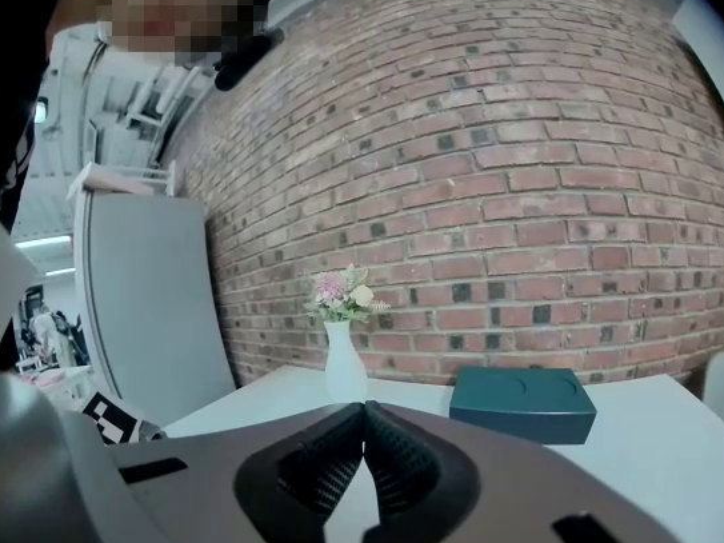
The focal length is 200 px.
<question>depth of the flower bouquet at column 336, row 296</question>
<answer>About 15.8 inches from the camera.</answer>
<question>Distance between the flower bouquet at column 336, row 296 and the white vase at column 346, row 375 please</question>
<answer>Estimated: 7.7 inches.</answer>
